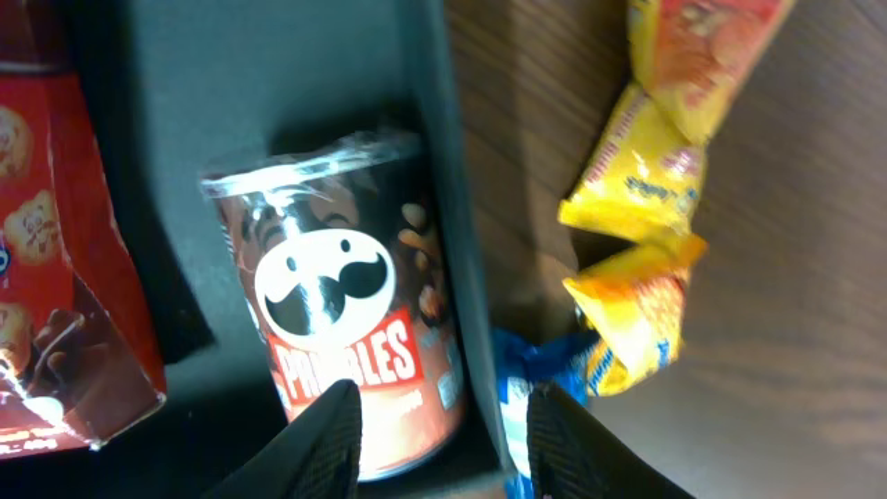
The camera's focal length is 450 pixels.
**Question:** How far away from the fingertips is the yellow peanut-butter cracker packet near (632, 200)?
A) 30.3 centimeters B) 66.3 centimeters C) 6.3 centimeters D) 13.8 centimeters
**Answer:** D

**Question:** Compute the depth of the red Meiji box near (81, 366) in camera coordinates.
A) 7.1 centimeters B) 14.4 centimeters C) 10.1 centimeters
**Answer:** B

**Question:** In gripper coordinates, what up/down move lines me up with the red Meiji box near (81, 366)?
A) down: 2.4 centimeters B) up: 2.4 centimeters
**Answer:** A

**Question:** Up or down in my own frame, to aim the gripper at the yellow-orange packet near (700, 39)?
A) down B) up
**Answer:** B

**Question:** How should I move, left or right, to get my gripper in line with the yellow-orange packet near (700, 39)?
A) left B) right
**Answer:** B

